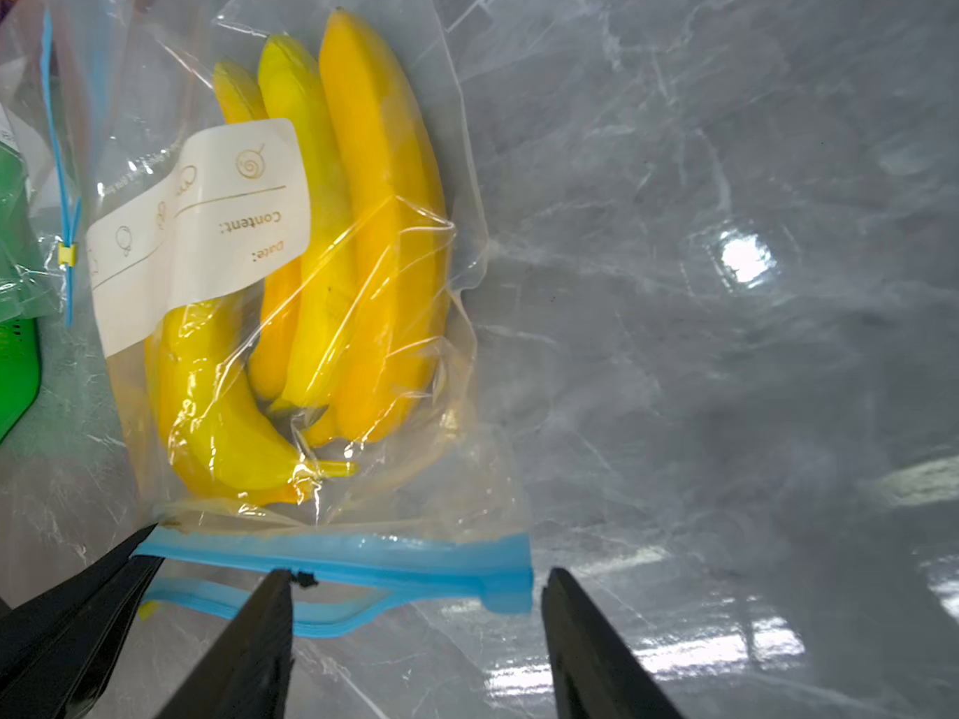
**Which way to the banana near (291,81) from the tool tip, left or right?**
Left

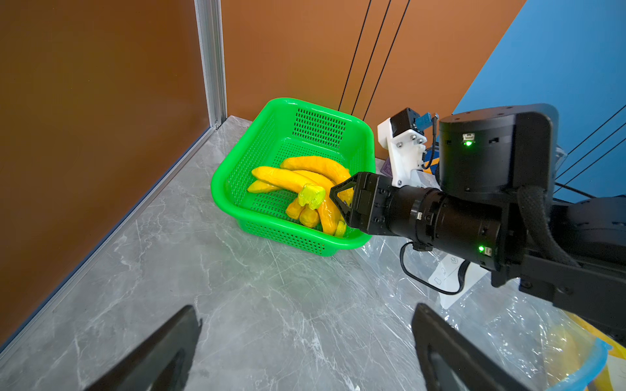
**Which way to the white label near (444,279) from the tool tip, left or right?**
Right

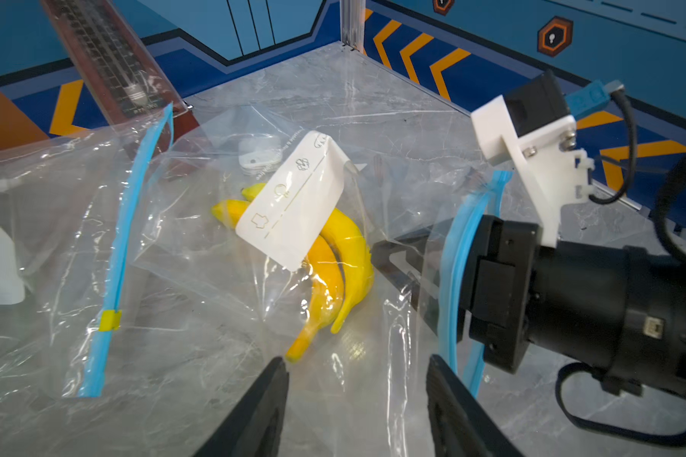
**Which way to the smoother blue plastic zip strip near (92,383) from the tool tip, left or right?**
Left

